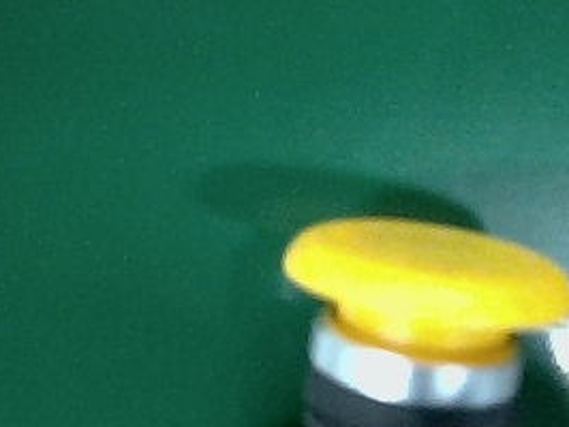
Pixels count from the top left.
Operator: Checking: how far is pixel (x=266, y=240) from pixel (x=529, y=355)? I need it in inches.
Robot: Measured point to point, pixel (x=266, y=240) and pixel (x=529, y=355) are 1.8 inches apart.
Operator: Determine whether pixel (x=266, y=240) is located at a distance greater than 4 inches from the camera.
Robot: yes
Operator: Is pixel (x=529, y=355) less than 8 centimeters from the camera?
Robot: no
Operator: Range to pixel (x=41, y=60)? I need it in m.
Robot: Pixel (x=41, y=60) appears at a camera distance of 0.139 meters.
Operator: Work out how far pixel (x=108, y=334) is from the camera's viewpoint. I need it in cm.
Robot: Pixel (x=108, y=334) sits 14.6 centimeters from the camera.
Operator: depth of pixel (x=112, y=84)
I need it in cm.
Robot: In this image, the depth of pixel (x=112, y=84) is roughly 14.0 centimeters.
